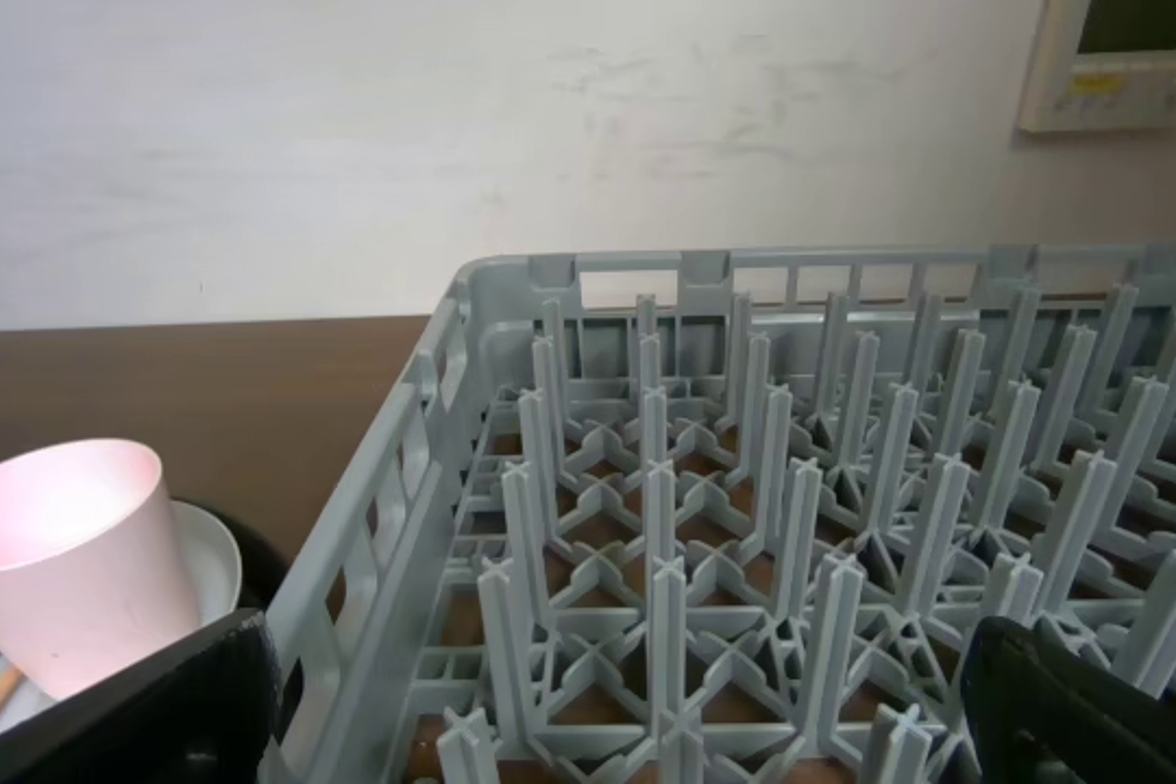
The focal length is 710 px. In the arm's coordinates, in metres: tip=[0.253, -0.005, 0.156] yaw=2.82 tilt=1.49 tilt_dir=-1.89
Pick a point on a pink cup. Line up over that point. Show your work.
Pink cup: at (33, 521)
Where the gripper would land: below the picture
Offset right in the picture ≈ -0.237 m
Offset up in the picture ≈ 0.151 m
Picture right, in the arm's axes = (cos(yaw), sin(yaw)) = (cos(2.82), sin(2.82)) = (-0.949, 0.316)
Picture up, in the arm's axes = (-sin(yaw), cos(yaw)) = (-0.316, -0.949)
Move = offset right × picture right + offset up × picture up = -0.237 × (-0.949, 0.316) + 0.151 × (-0.316, -0.949) = (0.177, -0.218) m
New position = tip + move = (0.253, -0.005) + (0.177, -0.218) = (0.430, -0.223) m
Distance to move = √(0.177² + (-0.218)²) = 0.281 m
Lined up to begin with (within 0.02 m)? 0.281 ≥ 0.02, so no
